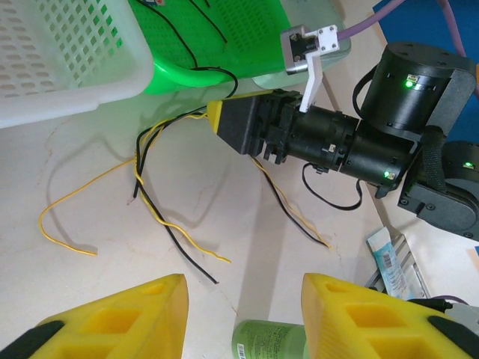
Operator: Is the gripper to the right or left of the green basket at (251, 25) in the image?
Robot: Left
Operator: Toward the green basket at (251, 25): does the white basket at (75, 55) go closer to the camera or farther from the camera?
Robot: Farther
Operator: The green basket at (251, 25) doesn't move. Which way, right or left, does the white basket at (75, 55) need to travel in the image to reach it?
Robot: Right
